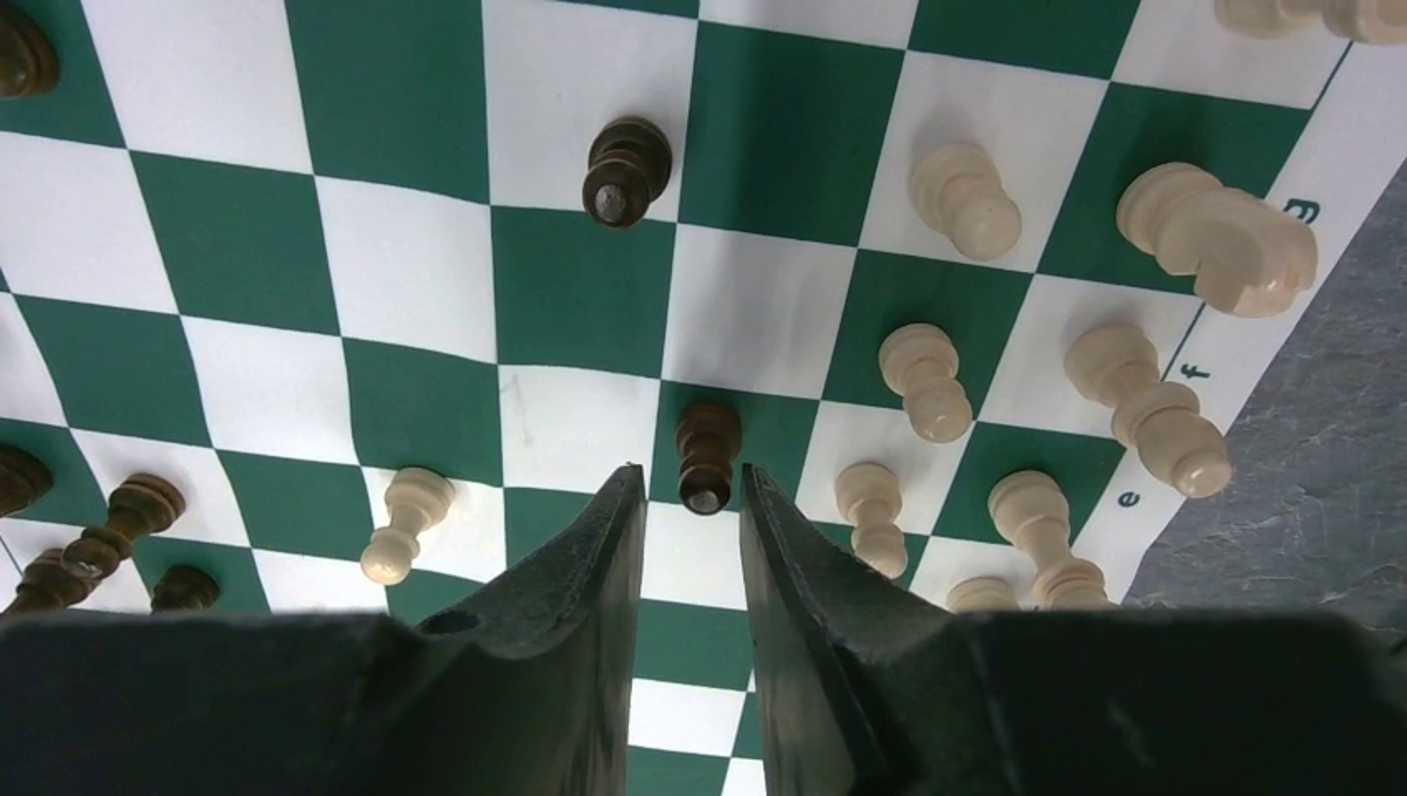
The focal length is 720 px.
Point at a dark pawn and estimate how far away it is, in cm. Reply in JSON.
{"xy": [628, 158], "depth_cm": 12.0}
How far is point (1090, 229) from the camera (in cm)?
14.1
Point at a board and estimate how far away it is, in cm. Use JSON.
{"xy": [324, 299], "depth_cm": 15.7}
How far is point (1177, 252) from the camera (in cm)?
12.2
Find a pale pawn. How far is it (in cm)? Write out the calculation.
Location: (417, 493)
Opposite edges: (376, 582), (431, 472)
Span in pixels = √((431 − 376)² + (582 − 472)²) = 123 px
Physical span ≈ 2.9 cm
Depth = focal length × physical span / span in pixels = 720 × 2.9 / 123 = 17.0 cm
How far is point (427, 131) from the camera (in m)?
0.136
